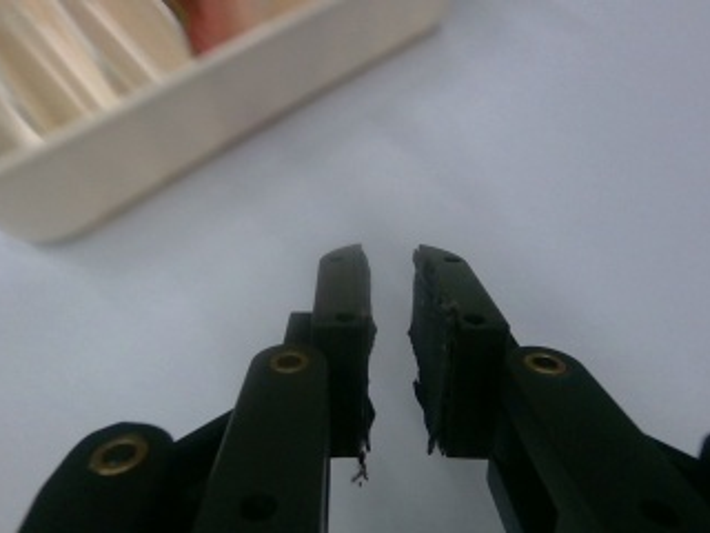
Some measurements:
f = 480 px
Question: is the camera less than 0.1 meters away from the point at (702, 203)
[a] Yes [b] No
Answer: [b]

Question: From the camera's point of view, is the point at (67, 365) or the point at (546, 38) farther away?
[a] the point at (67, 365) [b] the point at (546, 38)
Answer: [b]

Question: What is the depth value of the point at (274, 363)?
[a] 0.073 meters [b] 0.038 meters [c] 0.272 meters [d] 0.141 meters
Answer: [a]

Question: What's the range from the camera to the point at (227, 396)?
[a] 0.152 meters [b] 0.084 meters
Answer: [a]

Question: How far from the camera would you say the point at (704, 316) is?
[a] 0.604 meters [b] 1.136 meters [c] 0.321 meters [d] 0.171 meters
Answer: [d]

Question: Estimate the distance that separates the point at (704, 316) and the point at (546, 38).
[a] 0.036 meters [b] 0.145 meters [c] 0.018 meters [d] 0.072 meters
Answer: [b]

